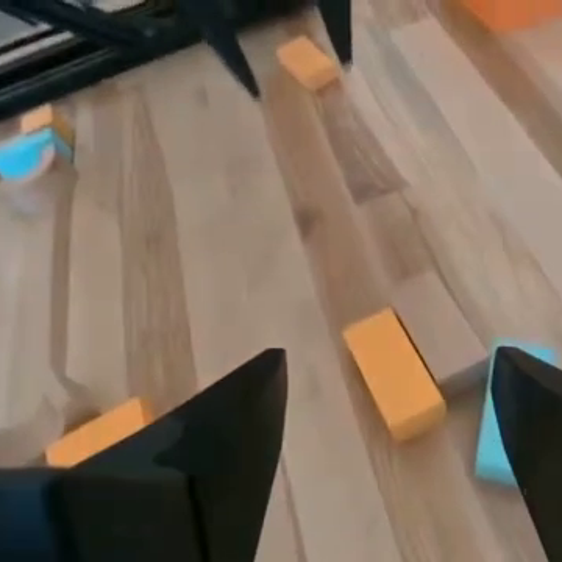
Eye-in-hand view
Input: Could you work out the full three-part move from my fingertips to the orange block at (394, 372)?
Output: 1.4 centimetres to the right, 7.4 centimetres down and 12.6 centimetres forward in the hand's frame.
